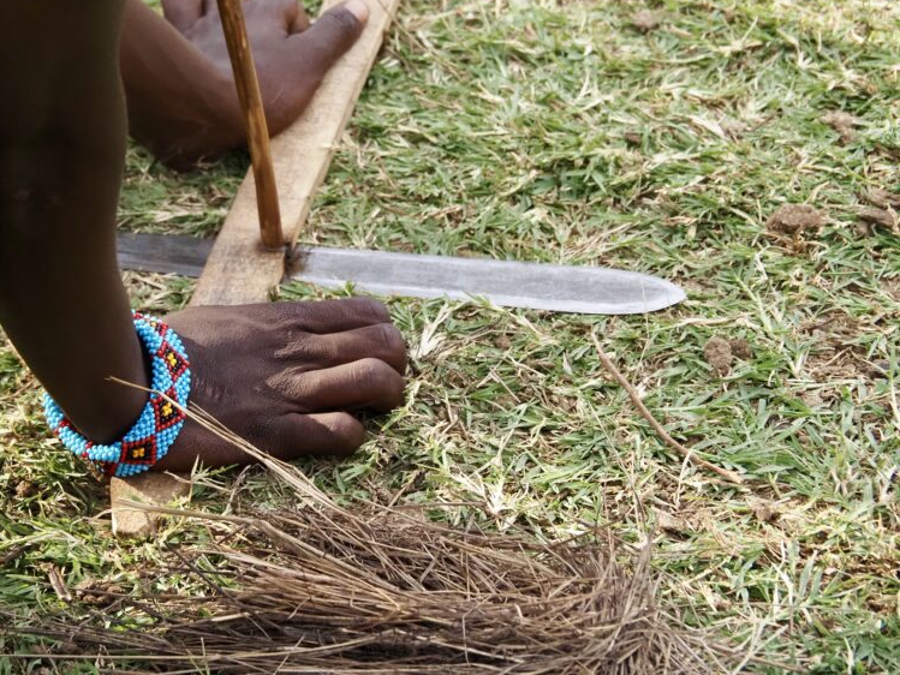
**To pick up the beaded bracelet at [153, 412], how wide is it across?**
7.5 centimeters.

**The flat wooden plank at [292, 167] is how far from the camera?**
128.4 centimeters.

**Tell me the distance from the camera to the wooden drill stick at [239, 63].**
115.0 centimeters.

